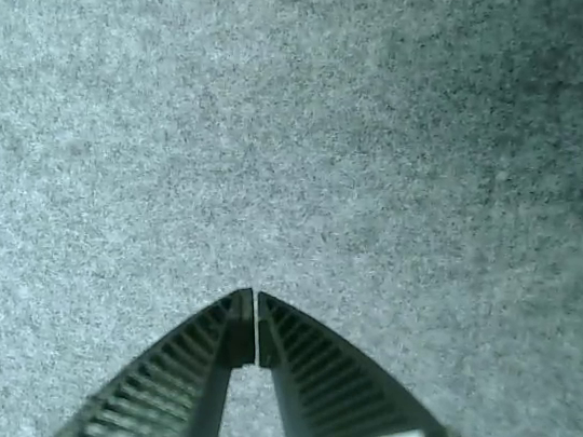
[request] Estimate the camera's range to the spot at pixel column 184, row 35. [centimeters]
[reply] 26.7 centimeters
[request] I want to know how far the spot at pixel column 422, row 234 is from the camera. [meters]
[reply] 0.253 meters
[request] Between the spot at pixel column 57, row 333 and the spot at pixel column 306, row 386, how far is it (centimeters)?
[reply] 26.5 centimeters
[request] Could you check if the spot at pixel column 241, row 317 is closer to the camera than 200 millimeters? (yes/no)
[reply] yes
